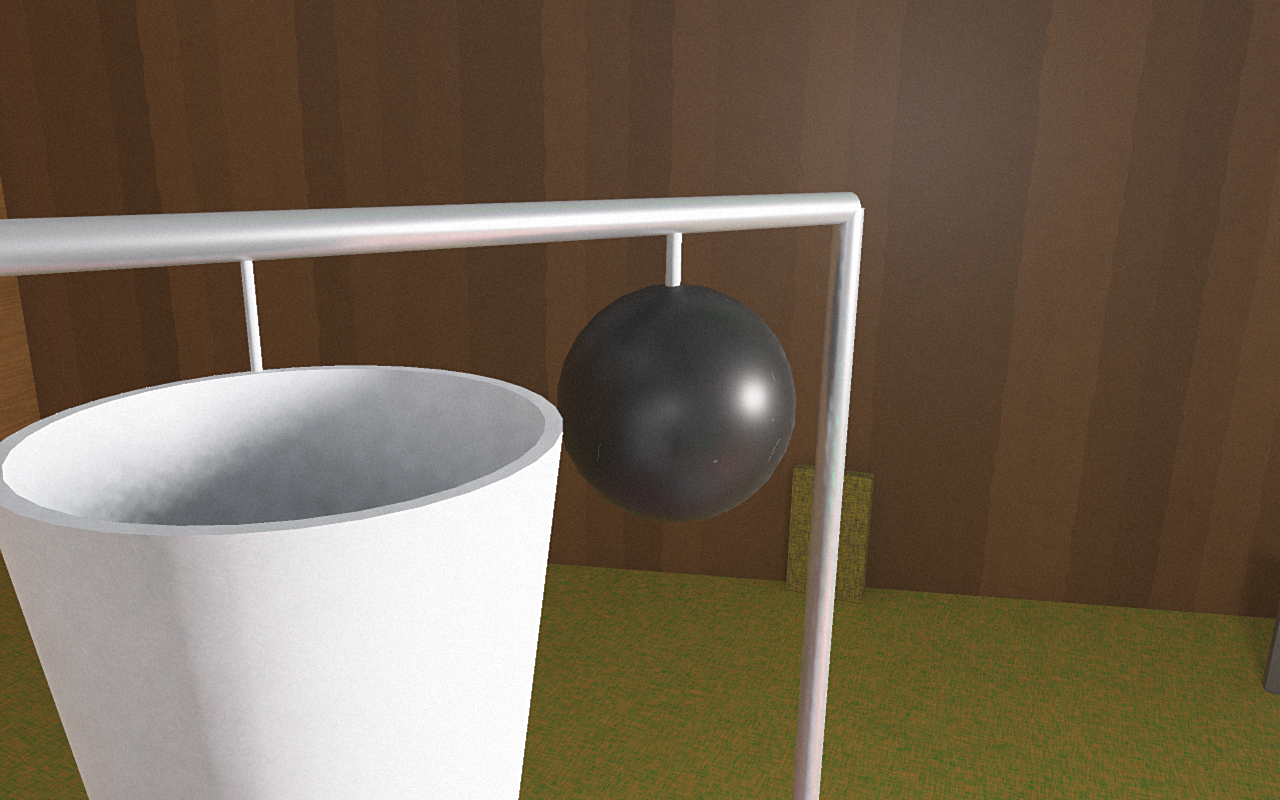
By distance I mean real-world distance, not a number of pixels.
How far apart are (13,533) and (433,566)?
54mm

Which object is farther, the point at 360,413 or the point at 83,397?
the point at 83,397

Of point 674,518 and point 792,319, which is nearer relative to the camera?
point 674,518

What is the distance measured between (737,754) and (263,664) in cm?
213.3

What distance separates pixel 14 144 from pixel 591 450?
3381mm

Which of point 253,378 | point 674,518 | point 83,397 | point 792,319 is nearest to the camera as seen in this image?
point 253,378

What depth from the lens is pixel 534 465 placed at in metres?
0.140

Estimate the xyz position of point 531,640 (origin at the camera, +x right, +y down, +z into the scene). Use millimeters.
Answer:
(-18, 40, 157)

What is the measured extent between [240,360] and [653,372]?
3.041 m

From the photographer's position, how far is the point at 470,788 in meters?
0.149

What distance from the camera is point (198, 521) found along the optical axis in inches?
7.24

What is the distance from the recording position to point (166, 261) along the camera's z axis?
0.174m

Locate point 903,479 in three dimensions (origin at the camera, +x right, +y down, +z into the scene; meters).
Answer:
(0.783, 0.236, 2.785)

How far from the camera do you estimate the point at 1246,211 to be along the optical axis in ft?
8.083

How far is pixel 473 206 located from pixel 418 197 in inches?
105.79

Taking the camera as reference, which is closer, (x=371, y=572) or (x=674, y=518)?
(x=371, y=572)

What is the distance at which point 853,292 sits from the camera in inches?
11.57

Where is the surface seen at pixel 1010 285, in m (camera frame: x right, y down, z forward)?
(1.026, -0.317, 2.597)

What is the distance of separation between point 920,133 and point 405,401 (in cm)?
256.9

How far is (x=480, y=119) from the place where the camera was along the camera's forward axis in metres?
2.681

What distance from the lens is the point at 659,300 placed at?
245 mm

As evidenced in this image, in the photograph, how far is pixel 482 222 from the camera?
0.210 m

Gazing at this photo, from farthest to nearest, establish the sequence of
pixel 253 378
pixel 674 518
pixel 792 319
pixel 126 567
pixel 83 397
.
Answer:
1. pixel 83 397
2. pixel 792 319
3. pixel 674 518
4. pixel 253 378
5. pixel 126 567
